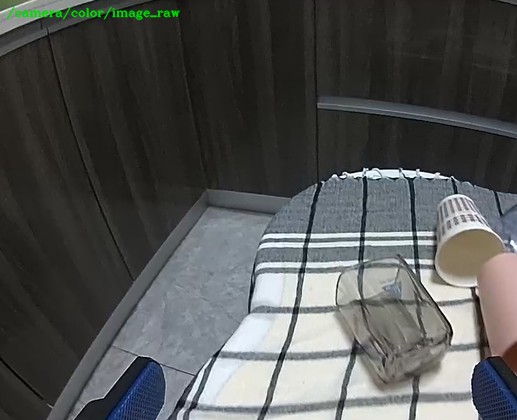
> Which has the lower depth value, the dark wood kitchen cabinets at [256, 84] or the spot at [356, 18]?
The spot at [356, 18].
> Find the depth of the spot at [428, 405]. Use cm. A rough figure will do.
24 cm.
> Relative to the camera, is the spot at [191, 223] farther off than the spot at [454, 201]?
Yes.
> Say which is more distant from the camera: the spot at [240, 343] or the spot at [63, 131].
The spot at [63, 131].
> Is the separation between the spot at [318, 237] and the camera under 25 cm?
No.
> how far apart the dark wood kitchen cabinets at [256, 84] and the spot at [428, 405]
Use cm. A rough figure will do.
91 cm.
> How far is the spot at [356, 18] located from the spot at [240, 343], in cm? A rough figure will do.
78 cm.
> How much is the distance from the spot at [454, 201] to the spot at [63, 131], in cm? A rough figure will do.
69 cm.
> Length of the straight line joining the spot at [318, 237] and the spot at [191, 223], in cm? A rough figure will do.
85 cm.
